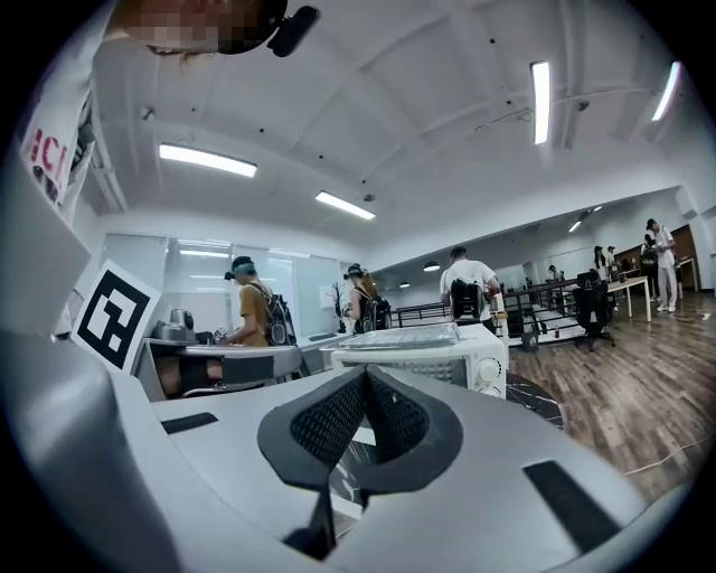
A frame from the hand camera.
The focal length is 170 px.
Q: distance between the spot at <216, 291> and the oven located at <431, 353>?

About 3.27 m

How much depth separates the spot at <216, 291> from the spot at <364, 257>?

About 2.19 m

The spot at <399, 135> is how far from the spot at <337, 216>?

About 2.04 m

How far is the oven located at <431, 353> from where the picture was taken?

About 0.33 m

